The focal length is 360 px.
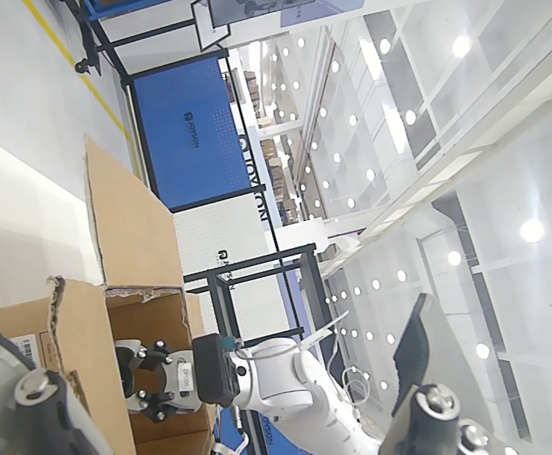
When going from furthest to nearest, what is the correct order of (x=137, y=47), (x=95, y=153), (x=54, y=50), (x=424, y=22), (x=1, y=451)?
(x=424, y=22) > (x=137, y=47) > (x=54, y=50) > (x=95, y=153) > (x=1, y=451)

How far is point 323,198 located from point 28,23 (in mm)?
5079

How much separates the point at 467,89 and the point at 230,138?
3710mm

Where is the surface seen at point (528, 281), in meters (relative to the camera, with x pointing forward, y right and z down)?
(4.996, 3.444, 0.728)

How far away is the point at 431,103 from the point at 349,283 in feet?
10.799

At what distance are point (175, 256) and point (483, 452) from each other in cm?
49.9

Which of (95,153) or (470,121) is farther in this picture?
(470,121)

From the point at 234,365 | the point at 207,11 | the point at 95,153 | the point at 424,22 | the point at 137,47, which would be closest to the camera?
the point at 95,153

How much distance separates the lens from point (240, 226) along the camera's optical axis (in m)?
3.553

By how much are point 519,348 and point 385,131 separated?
3765mm

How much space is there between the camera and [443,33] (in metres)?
5.338

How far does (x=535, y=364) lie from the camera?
15.385 feet

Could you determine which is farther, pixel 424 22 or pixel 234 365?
pixel 424 22

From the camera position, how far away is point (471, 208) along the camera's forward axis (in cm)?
588.1

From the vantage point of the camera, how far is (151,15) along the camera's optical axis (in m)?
3.253

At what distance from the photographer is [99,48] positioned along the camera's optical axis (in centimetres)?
308.4

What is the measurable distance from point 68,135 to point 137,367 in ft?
7.110

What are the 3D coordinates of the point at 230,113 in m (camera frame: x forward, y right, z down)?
(3.832, -0.472, -1.160)

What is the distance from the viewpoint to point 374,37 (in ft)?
18.941

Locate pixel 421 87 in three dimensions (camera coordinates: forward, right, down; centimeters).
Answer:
(574.6, 213.7, -204.9)

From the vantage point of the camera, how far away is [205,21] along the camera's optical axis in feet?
10.005

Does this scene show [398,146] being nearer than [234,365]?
No

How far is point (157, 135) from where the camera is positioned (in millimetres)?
3771
